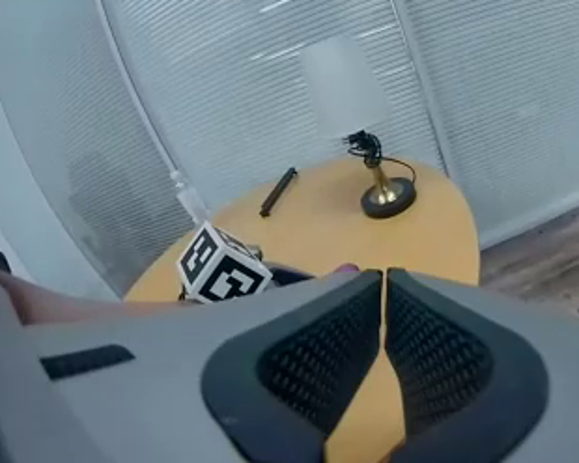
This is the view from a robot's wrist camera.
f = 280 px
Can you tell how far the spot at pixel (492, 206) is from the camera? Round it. ~107 centimetres
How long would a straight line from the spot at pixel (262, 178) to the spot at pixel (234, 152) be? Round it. ~16 centimetres
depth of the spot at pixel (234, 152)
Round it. ~116 centimetres
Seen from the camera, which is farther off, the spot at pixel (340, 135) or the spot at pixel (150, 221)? the spot at pixel (150, 221)
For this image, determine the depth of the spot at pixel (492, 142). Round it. ~89 centimetres
